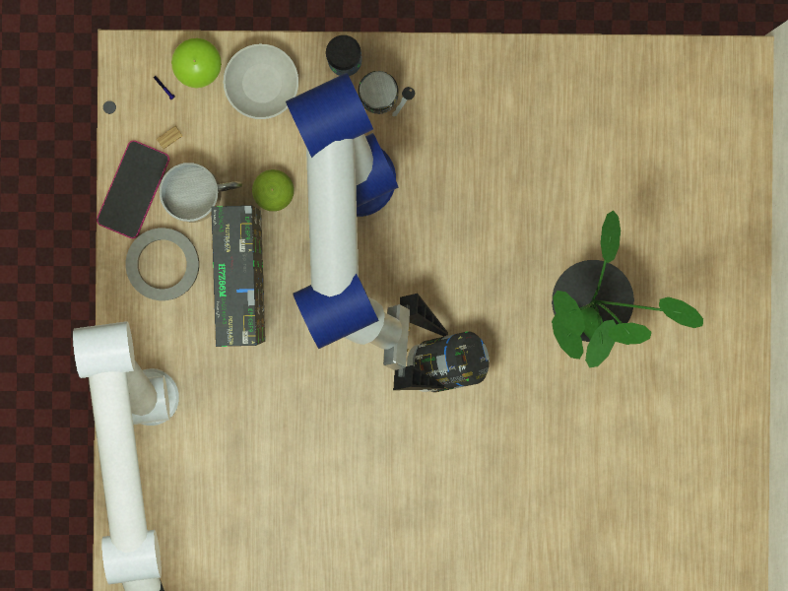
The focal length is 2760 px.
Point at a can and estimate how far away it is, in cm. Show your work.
Position in the image: (344, 55)
Endpoints: (326, 55), (361, 55)
Size in pixels = 361 − 326 = 35 px
True size ≈ 5.2 cm
Distance from the camera = focal length × true size / size in pixels = 2760 × 5.2 / 35 = 410.1 cm
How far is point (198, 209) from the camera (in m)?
4.268
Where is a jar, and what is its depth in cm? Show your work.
Position in the image: (378, 92)
Endpoints: (378, 71), (378, 113)
Size in pixels = 113 − 71 = 42 px
True size ≈ 6.4 cm
Distance from the camera = focal length × true size / size in pixels = 2760 × 6.4 / 42 = 420.6 cm
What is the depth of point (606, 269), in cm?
416.0
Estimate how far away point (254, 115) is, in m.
4.238
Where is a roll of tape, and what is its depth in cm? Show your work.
Position in the image: (136, 273)
Endpoints: (126, 264), (198, 264)
Size in pixels = 198 − 126 = 72 px
True size ≈ 11.0 cm
Distance from the camera = focal length × true size / size in pixels = 2760 × 11.0 / 72 = 421.7 cm
